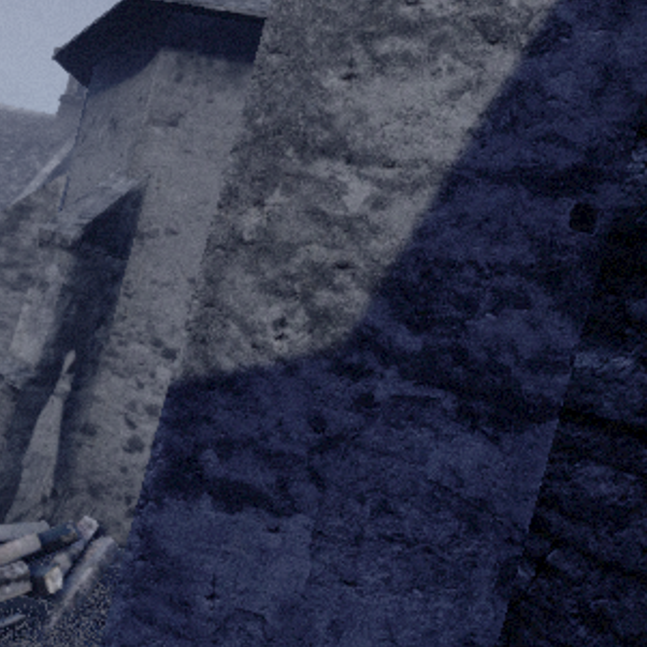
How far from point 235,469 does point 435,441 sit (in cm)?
129

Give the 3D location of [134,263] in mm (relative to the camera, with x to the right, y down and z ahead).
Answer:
(-2553, -808, 8870)

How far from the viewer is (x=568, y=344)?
4.56 m

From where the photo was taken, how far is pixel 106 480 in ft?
29.0

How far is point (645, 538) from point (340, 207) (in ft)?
11.4

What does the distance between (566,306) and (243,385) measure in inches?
80.6

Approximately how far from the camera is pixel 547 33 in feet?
15.2

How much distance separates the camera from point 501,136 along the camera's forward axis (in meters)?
4.62

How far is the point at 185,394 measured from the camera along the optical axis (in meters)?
4.59

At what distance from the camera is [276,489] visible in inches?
179

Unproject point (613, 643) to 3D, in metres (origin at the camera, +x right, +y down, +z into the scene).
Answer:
(0.50, 0.57, 1.37)

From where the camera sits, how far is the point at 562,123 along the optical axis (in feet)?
15.1

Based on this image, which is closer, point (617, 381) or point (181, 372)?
point (617, 381)

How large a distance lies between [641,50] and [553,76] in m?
0.51

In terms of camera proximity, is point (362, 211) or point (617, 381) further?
point (362, 211)

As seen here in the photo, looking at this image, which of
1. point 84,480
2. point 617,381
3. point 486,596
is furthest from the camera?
point 84,480

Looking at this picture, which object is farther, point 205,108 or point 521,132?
point 205,108

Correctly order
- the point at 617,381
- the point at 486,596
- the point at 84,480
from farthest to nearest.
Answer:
the point at 84,480 → the point at 486,596 → the point at 617,381

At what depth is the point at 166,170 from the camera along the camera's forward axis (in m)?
8.87

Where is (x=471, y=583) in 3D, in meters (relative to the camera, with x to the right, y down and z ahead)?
(0.86, 1.59, 4.52)

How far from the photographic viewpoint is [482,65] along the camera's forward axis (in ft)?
15.2

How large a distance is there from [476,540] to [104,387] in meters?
5.82

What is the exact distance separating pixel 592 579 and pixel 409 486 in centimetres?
318
